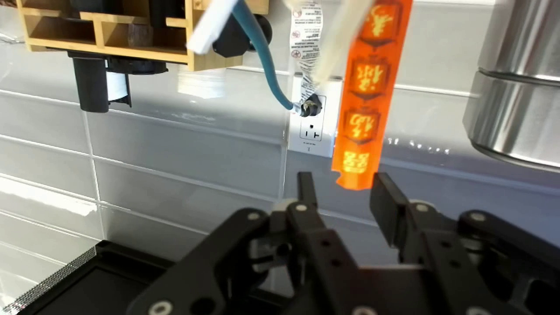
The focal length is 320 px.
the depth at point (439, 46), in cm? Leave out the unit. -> 39.5
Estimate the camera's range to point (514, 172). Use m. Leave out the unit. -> 0.415
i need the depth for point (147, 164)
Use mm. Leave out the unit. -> 614
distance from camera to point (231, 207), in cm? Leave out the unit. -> 58.1
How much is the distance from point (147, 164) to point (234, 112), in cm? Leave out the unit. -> 22.3
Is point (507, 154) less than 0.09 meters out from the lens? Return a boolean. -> false
